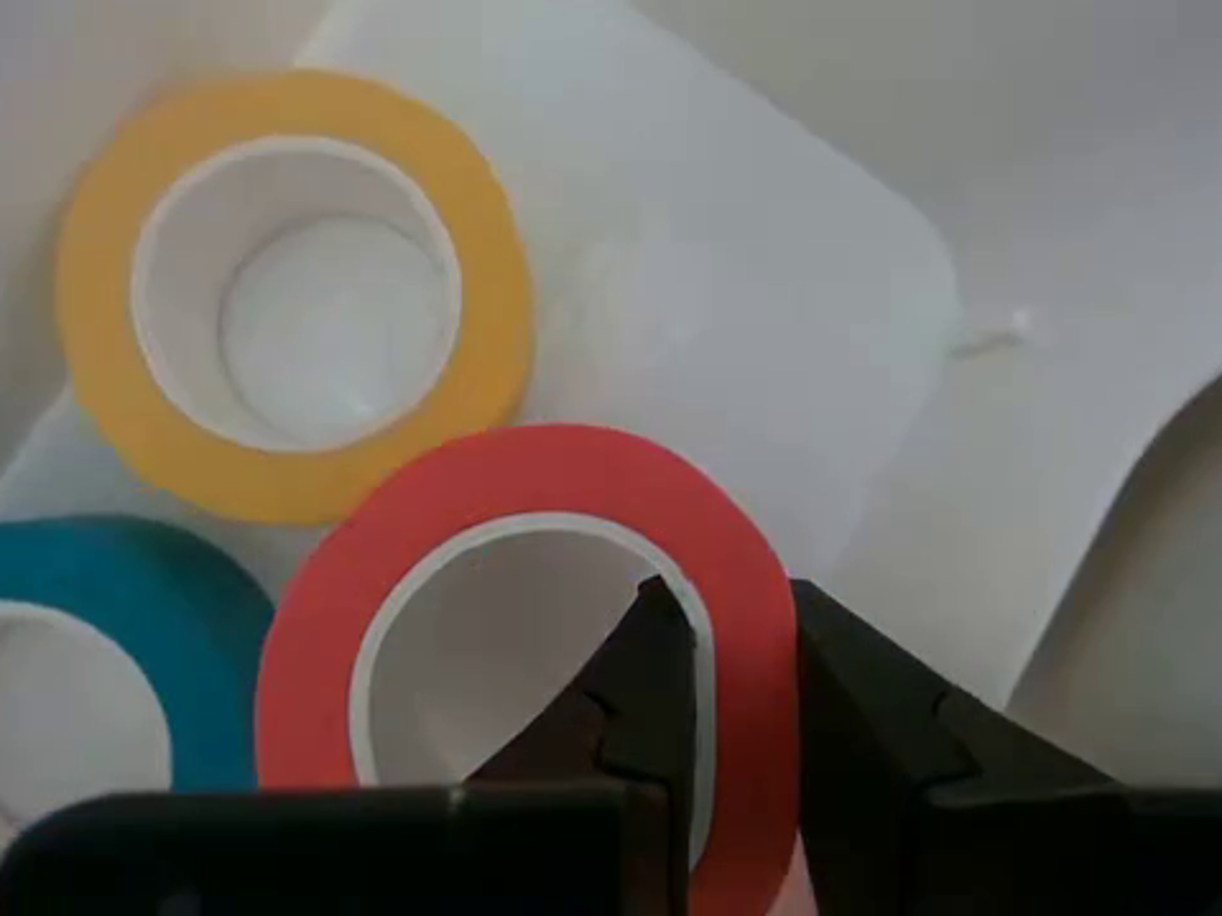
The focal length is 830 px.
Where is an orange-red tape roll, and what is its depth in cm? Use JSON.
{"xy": [534, 468], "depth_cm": 9.6}
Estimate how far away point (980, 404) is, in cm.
13.9
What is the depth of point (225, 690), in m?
0.106
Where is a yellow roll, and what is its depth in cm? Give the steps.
Position in the image: (251, 483)
Edge pixels: (84, 406), (489, 168)
Apparent span = √((489 − 84)² + (406 − 168)²) = 470 px
Real span ≈ 6.2 cm
Distance = focal length × real span ÷ apparent span = 830 × 6.2 ÷ 470 = 10.9 cm
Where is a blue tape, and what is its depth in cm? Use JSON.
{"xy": [121, 570], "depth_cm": 10.7}
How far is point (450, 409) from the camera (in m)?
0.111
